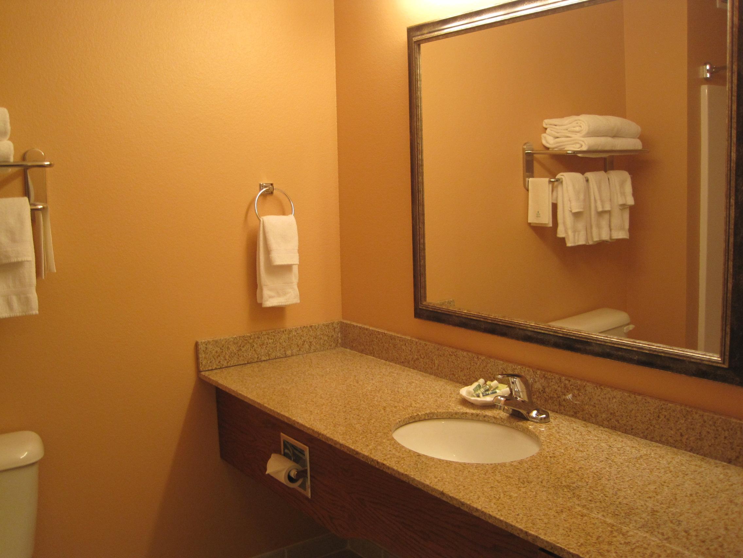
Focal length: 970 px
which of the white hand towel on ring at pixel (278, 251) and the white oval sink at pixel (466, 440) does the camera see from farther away the white hand towel on ring
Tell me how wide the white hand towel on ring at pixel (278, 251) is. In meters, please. 0.145 m
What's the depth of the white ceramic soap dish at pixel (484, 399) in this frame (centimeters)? 278.2 cm
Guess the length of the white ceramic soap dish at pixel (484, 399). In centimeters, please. 13.8 cm
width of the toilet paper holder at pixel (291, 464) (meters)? 0.133 m
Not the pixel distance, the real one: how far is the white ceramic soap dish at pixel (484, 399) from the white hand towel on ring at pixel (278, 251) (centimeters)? 89.8 cm
